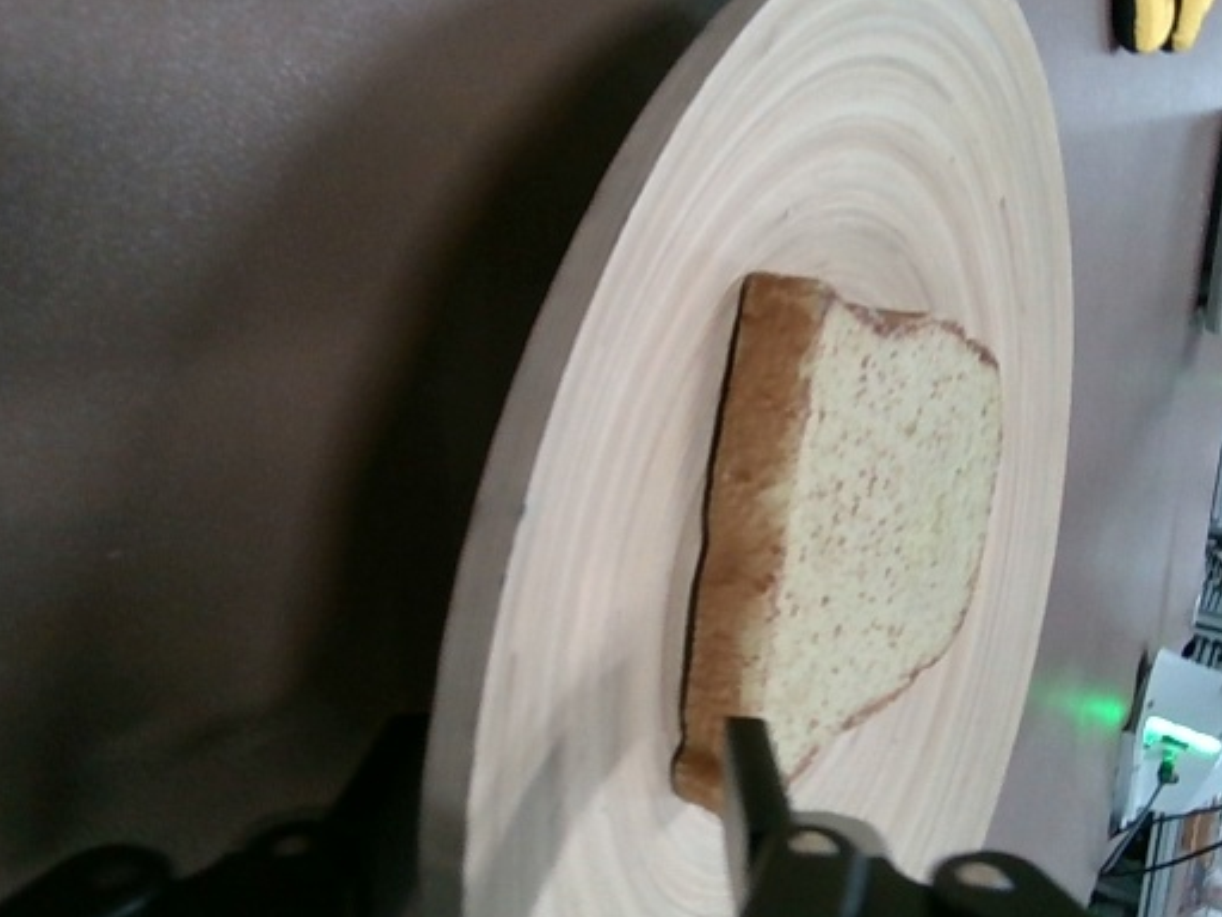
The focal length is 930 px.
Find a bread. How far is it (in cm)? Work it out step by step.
Position in the image: (867, 512)
Endpoints: (800, 771), (879, 312)
Apparent size = sqrt((879 - 800)**2 + (771 - 312)**2) = 466 px
Physical size ~ 11.0 cm
Distance = focal length * physical size / apparent size = 930 * 11.0 / 466 = 22.0 cm
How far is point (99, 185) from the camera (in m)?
0.110
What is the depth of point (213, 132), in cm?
12.0
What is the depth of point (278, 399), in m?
0.134
